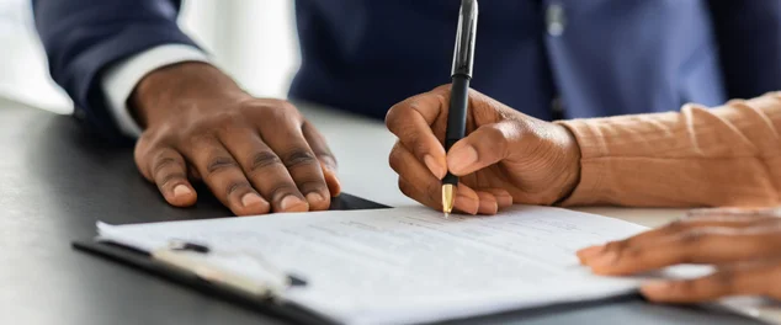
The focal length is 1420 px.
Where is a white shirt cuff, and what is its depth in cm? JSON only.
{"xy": [134, 74], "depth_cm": 112.1}
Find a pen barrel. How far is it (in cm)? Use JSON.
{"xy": [456, 117], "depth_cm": 93.2}
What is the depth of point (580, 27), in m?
1.322
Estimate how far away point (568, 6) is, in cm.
130.3
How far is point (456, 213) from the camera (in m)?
0.928
